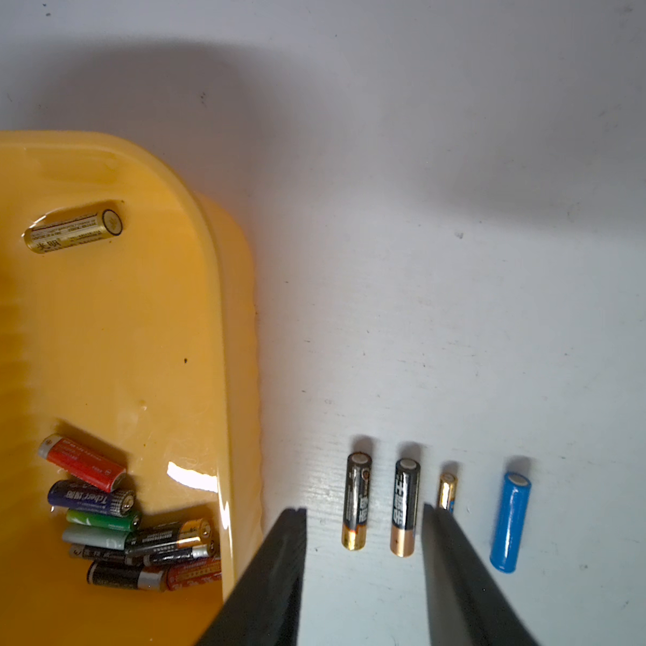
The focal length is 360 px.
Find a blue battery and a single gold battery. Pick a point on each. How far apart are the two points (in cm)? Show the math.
Blue battery: at (511, 520), depth: about 19.1 cm
Single gold battery: at (71, 227), depth: about 18.9 cm
Difference in the image plane: about 27.1 cm
Depth difference = 19.1 - 18.9 = 0.2 cm
Straight-line distance = sqrt(difference in the image plane^2 + depth difference^2) = sqrt(27.1^2 + 0.2^2) = 27.1 cm
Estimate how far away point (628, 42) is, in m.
0.166
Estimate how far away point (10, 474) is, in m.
0.201
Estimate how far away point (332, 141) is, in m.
0.183
